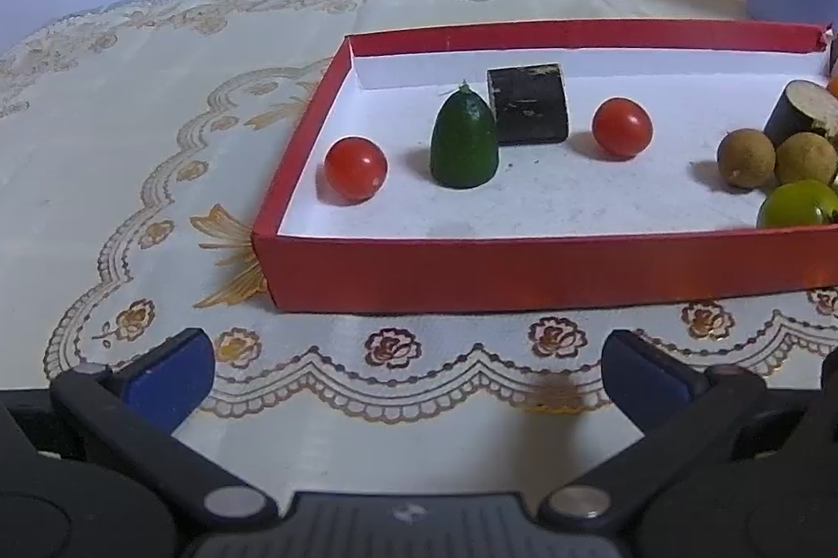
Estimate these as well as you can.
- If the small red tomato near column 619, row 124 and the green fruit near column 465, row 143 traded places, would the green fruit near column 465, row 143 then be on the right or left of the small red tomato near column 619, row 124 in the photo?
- right
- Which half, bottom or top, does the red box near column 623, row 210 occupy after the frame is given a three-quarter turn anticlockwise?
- bottom
